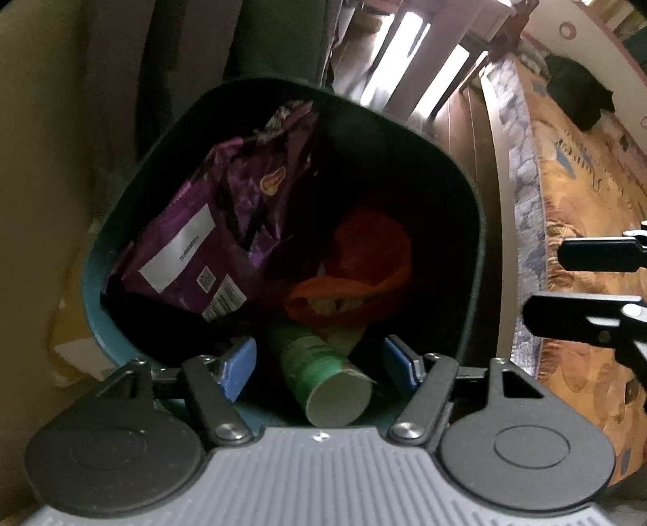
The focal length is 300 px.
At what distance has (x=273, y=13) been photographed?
8.77 inches

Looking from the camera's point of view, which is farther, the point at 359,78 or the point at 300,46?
the point at 359,78

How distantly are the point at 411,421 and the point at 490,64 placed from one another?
1609 mm

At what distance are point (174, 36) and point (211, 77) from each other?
6.9cm

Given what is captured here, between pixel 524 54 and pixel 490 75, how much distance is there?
0.827ft

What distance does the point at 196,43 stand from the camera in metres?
0.228

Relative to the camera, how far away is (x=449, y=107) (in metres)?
1.306

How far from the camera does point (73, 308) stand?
0.308 metres

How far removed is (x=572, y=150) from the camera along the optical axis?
84.1 cm

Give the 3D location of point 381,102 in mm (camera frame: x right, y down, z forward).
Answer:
(234, -725, 1160)

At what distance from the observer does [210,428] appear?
6.1 cm

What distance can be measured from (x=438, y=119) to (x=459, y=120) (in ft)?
0.500

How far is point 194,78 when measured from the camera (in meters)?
0.262

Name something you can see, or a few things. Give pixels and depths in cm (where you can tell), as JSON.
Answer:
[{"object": "patterned rug", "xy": [574, 202], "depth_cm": 68.9}, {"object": "dark teal trash bin", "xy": [471, 226]}, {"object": "crumpled orange plastic bag", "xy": [364, 259]}, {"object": "purple snack bag", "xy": [210, 242]}]

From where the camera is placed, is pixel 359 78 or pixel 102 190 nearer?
pixel 102 190

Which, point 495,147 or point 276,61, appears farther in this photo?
point 495,147

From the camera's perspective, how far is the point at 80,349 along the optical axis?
29.6cm

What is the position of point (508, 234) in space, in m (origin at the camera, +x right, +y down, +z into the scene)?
(0.560, -0.113, 0.815)
